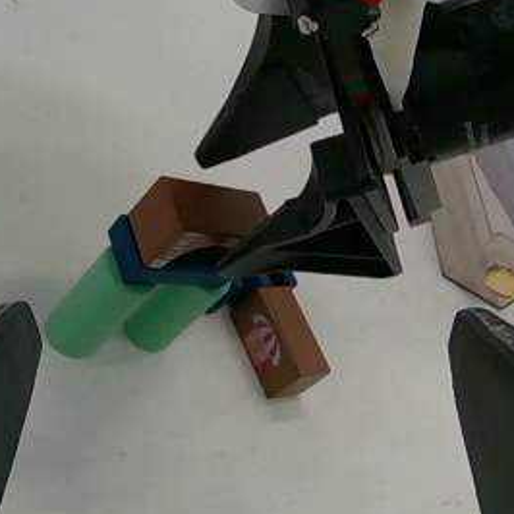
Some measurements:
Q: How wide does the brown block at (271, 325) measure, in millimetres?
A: about 41 millimeters
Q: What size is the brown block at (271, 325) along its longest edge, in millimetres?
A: about 64 millimeters
